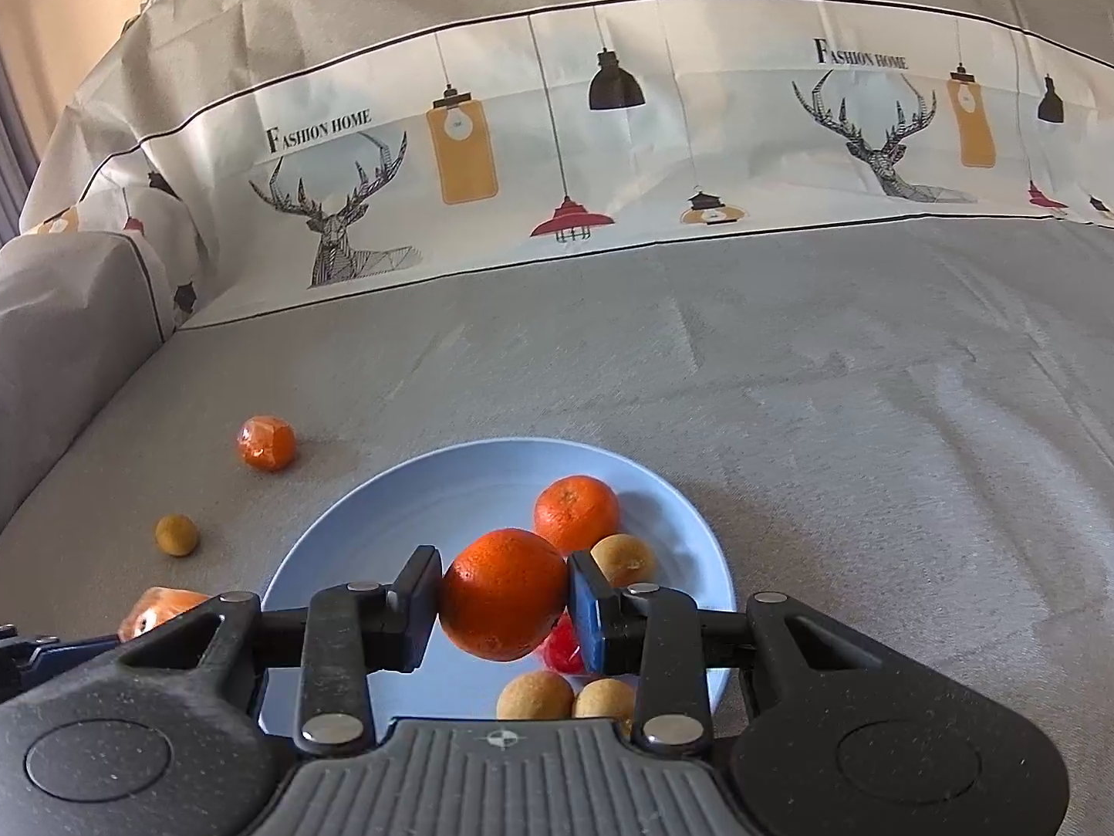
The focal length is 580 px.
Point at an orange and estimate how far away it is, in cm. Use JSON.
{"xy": [508, 585], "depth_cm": 12.4}
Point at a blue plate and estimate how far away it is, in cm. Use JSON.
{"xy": [452, 495], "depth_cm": 28.4}
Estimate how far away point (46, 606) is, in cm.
28.3
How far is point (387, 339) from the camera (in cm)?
45.0
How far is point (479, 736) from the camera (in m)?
0.057
